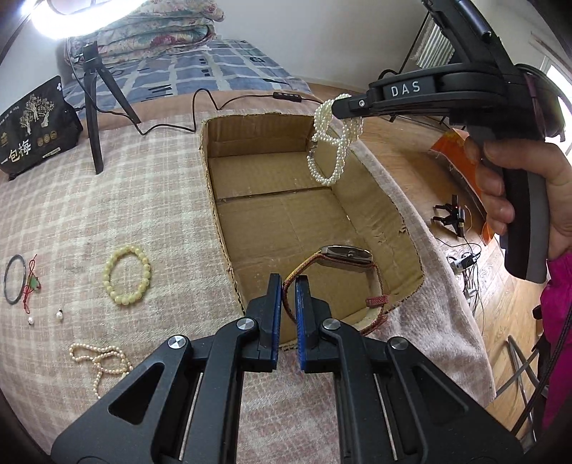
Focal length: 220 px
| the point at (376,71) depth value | 1.528 metres |
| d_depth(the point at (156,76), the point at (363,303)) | 0.279 metres |
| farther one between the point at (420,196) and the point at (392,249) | The point at (420,196) |
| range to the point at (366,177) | 0.242 metres |
